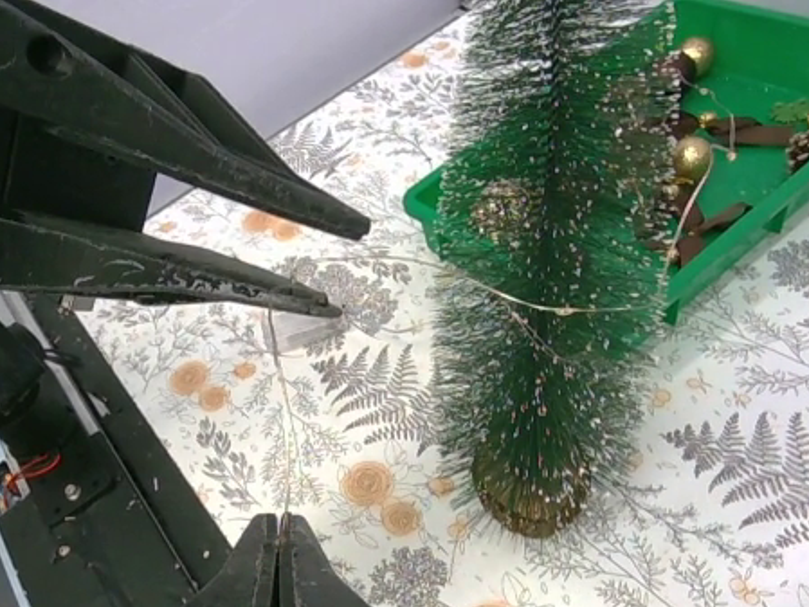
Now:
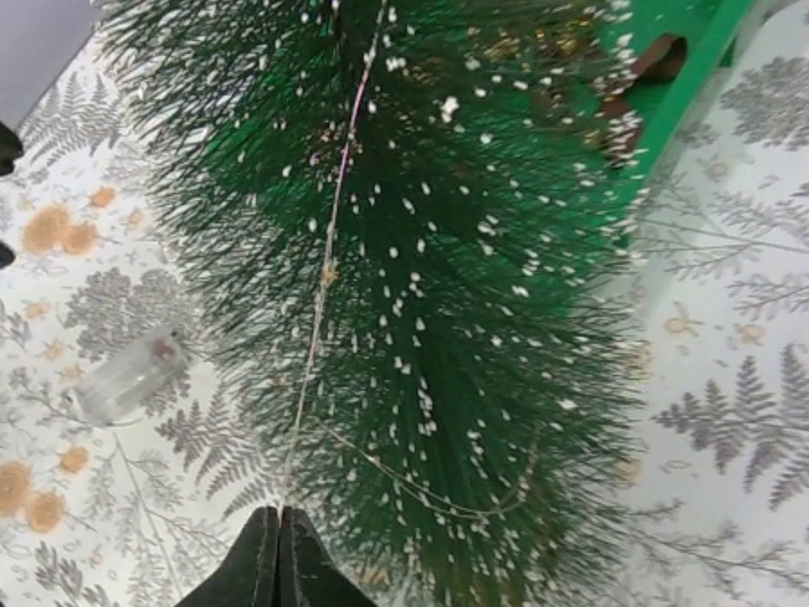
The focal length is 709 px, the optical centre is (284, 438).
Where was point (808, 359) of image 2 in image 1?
[775, 422]
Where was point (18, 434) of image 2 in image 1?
[206, 345]
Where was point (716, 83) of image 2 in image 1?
[767, 243]
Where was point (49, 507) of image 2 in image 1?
[217, 396]
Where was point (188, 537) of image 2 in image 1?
[316, 436]
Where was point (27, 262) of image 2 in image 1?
[243, 236]
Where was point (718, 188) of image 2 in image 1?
[748, 307]
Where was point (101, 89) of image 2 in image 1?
[329, 137]
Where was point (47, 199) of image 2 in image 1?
hidden
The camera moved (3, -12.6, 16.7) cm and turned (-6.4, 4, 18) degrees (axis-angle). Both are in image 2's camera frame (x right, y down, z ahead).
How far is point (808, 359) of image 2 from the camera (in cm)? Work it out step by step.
In image 1: (775, 422)
Lens distortion: small
Without the rotation = (775, 422) rotated by (6.4, -4, -18) degrees = (675, 205)
Shift in y = 205 − 359 = -154 px
Pixels from centre = 205 − 438 = -233 px
Depth = (focal length × move down − pixels from centre × move ahead) / shift = (709 × (-12.6) − (-233) × 16.7) / (-154) = (-8933.4 − (-3891.1)) / (-154) = -5042.3 / (-154) = 32.7 cm
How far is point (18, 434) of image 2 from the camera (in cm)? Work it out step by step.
In image 1: (206, 345)
Lens distortion: small
Without the rotation = (206, 345) rotated by (6.4, -4, -18) degrees = (116, 300)
Shift in y = 300 − 434 = -134 px
Pixels from centre = 300 − 438 = -138 px
Depth = (focal length × move down − pixels from centre × move ahead) / shift = (709 × (-12.6) − (-138) × 16.7) / (-134) = (-8933.4 − (-2304.6)) / (-134) = -6628.8 / (-134) = 49.5 cm
